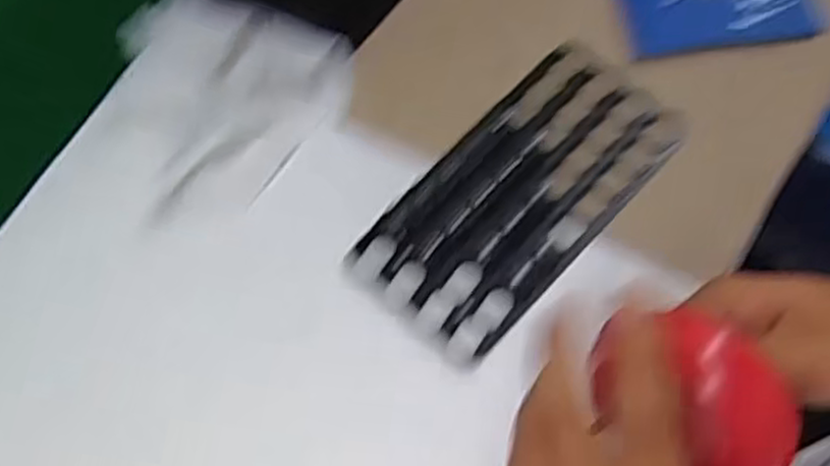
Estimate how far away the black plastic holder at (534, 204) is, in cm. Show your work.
Opposite edges: (627, 80), (408, 315)
Actual size ≈ 18.5 cm
Size in pixels = √((627 - 408)² + (315 - 80)²) = 321 px
Focal length ≈ 800 px
Distance = focal length · actual size / size in pixels = 800 · 18.5 / 321 = 46.1 cm
